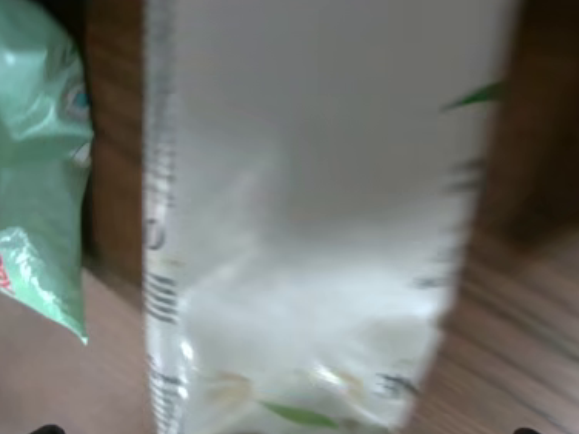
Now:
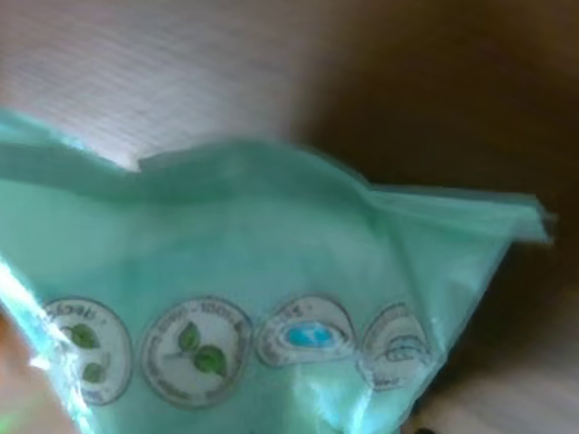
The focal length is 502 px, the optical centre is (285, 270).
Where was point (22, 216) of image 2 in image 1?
out of view
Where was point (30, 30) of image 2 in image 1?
out of view
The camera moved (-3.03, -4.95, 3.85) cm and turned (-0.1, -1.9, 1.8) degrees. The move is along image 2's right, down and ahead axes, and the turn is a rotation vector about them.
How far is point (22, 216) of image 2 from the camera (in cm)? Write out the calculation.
In image 1: out of view, so can't triangulate
Estimated depth ≈ 6.3 cm
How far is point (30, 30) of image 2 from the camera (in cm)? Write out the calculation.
In image 1: out of view, so can't triangulate
Estimated depth ≈ 10.9 cm
